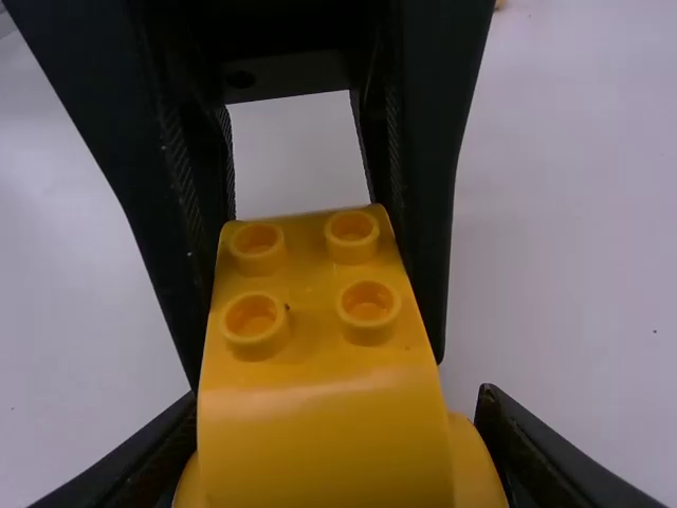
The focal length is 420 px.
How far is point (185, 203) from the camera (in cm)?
6.6
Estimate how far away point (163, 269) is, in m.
0.07
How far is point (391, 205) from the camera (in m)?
0.08
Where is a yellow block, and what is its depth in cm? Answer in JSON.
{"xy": [323, 412], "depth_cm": 5.9}
